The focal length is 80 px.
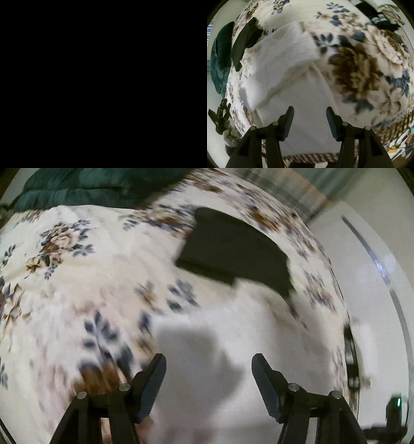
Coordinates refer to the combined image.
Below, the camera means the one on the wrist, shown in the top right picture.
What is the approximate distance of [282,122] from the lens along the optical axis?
3.13 inches

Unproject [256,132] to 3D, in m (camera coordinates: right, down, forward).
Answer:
(-0.056, 0.049, 0.056)

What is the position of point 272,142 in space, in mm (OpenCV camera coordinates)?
(-33, 48, 48)

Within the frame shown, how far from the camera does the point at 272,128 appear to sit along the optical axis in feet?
0.216

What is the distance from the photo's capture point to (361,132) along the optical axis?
0.067 m

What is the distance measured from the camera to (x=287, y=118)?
3.54 inches

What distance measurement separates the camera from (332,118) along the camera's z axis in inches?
3.70

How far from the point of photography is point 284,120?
8.5cm

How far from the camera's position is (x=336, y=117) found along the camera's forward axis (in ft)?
0.314

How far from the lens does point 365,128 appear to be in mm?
69

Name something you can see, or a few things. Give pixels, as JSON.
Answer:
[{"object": "floral bedspread", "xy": [362, 67]}, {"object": "white fleecy garment", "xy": [284, 62]}]
